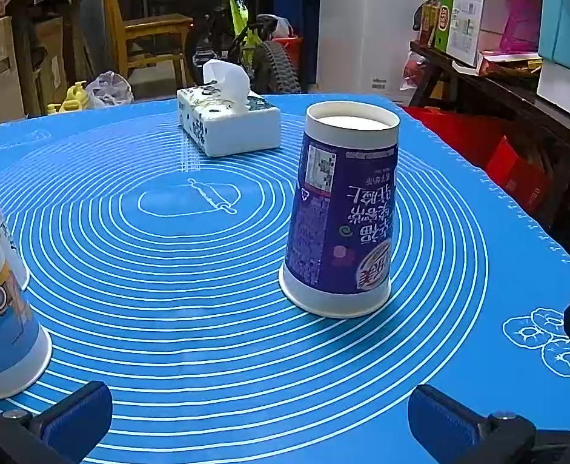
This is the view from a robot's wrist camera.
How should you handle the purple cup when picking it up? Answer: Grip it gently around the sides, since a paper cup can be crushed easily.
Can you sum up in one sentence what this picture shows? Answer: An upside-down purple paper cup stands on a blue surface printed with white rings, with a tissue box behind it and part of another cup at the left edge.
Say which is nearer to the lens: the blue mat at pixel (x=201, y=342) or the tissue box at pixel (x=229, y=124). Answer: The blue mat.
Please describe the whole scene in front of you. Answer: You are facing a blue surface covered in white concentric rings, with an inverted purple paper cup, a tissue box and part of another cup at the left edge. Your two dark gripper fingers show at the bottom of the view. Behind the table is a cluttered room with a wooden chair, a wheel with a chunky tyre and a dark shelf or table loaded with boxes and bags.
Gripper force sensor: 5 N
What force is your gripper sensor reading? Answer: My gripper force sensor reads 5 N.
